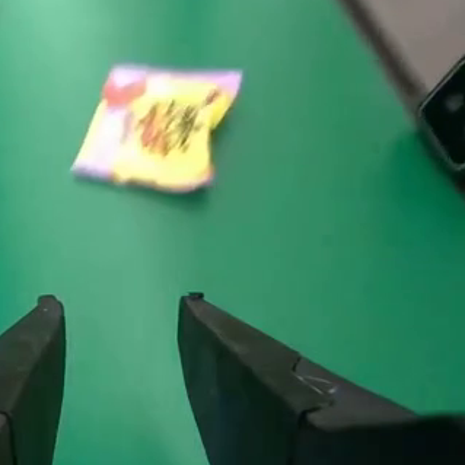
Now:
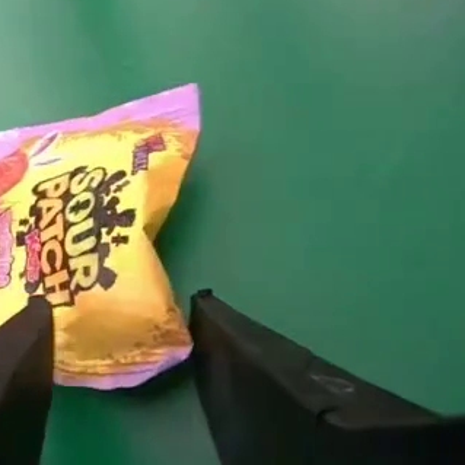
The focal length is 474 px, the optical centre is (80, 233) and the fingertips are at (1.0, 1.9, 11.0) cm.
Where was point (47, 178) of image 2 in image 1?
[151, 97]
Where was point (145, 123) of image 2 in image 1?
[211, 84]
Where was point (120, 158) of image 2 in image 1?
[195, 98]
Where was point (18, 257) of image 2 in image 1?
[139, 128]
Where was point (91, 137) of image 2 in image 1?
[181, 84]
